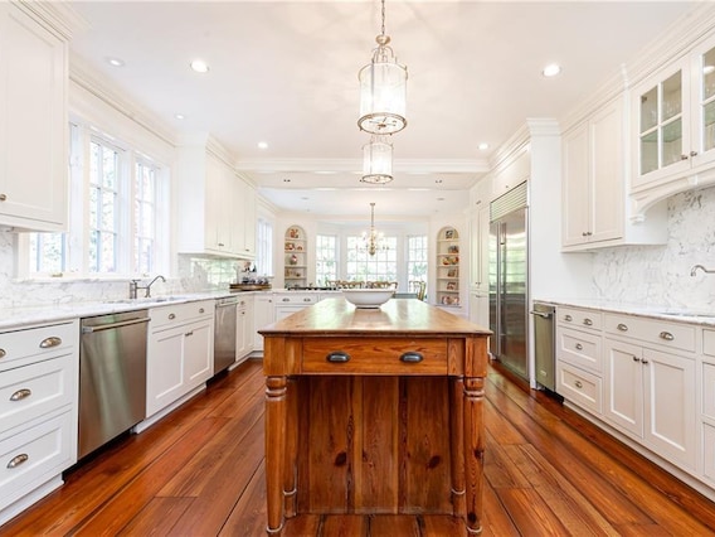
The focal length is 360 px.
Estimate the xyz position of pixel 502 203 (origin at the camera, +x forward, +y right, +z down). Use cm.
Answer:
(441, 180, -80)

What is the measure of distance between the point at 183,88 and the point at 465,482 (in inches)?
136

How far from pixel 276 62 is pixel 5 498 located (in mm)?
2886

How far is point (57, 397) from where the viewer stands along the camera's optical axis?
1.98 metres

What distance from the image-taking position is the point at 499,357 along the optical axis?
4529mm

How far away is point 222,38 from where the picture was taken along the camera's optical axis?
8.01ft

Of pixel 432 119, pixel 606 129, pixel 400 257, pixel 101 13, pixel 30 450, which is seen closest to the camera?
pixel 30 450

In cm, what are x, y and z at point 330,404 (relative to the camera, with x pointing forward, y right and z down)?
(177, -13, 65)

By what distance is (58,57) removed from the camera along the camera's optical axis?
226 cm

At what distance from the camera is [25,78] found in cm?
205

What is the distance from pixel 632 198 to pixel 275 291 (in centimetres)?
433

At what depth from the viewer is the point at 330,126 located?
3.77 metres

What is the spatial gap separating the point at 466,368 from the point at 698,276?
2149 mm

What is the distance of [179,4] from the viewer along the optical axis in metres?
2.17

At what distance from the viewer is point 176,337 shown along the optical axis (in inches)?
124

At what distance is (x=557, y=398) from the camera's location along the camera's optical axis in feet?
10.8

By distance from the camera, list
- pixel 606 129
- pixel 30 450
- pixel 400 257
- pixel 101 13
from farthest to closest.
pixel 400 257 → pixel 606 129 → pixel 101 13 → pixel 30 450

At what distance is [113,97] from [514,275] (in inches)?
163

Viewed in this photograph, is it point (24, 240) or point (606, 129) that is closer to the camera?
point (24, 240)

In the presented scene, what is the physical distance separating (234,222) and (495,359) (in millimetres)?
3979

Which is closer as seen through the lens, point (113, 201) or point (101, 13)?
point (101, 13)

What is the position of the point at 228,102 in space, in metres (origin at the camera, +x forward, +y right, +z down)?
(3.35, -1.16, -1.50)

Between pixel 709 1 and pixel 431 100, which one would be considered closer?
pixel 709 1
